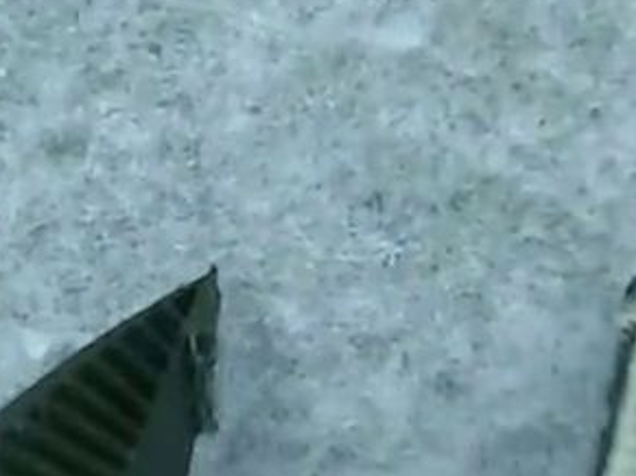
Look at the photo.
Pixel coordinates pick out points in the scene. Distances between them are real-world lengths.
* **pixel 66,376 ↔ pixel 573,149 distance:** 2.6 inches.
* **pixel 151,51 observed depth:** 4.8 inches.
* **which nearer pixel 33,337 or pixel 66,376:** Pixel 66,376.
* **pixel 573,149 distance from viewpoint:** 4.8 inches.
* **real distance pixel 311,339 to pixel 33,337:** 1.5 inches.
